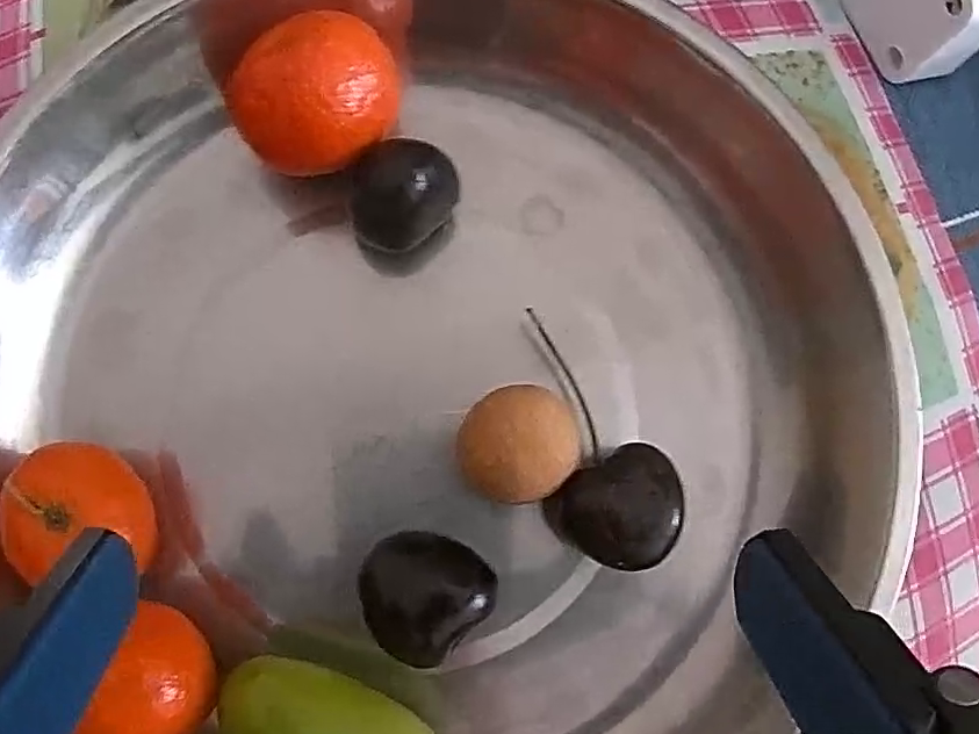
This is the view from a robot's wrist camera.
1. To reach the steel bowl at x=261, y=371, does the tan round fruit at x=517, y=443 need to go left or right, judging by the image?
left
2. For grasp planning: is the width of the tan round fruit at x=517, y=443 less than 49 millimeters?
yep
